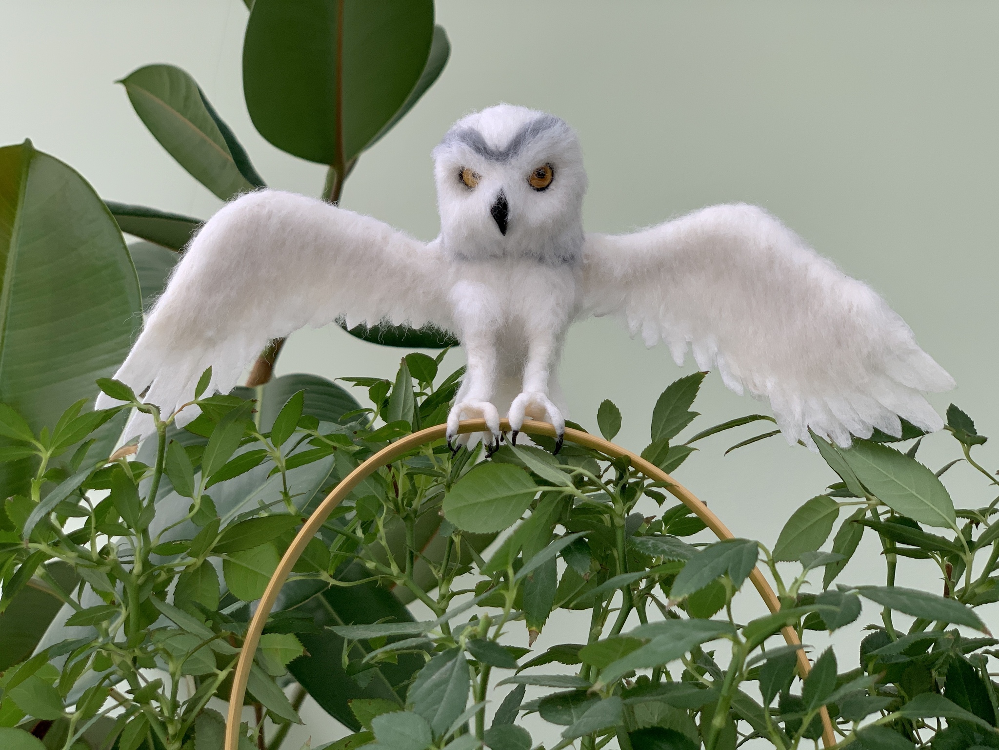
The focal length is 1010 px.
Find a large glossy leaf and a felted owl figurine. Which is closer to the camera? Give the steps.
Large glossy leaf: pixel (330, 649), depth ≈ 47.7 cm
Felted owl figurine: pixel (536, 290), depth ≈ 42.7 cm
Compare the depths: 42.7 < 47.7
Closer to the camera: felted owl figurine
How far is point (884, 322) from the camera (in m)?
0.394
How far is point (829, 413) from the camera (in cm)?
41.8
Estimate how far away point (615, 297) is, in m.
0.451
